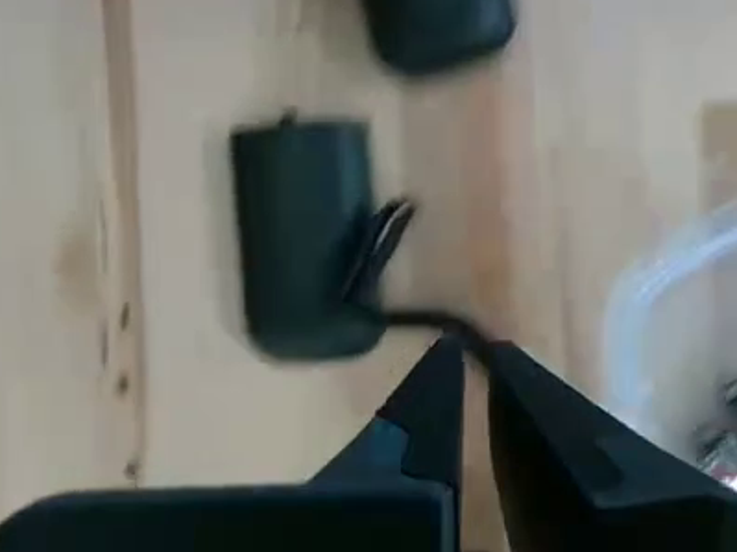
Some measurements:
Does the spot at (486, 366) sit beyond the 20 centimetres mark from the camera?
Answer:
No.
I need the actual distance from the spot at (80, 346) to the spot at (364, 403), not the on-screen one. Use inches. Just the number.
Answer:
3.5
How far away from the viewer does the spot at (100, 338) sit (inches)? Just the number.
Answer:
7.4
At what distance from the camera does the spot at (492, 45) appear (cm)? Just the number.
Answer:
16.3
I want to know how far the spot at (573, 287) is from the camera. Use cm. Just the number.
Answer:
16.6
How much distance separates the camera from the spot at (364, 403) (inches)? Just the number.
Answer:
6.9
